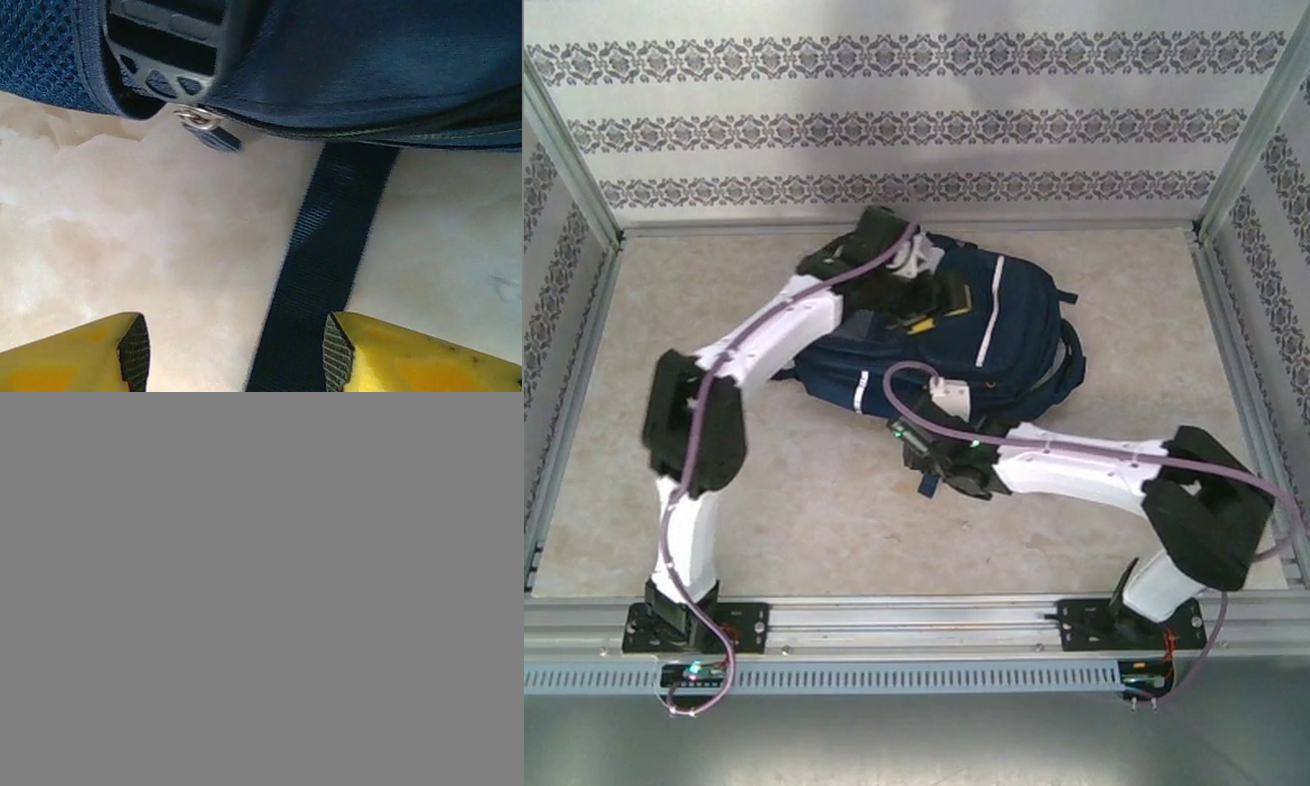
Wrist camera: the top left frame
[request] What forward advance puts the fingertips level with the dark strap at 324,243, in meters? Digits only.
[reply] 0.055
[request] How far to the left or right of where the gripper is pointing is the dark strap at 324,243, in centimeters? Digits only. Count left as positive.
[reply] -3.0
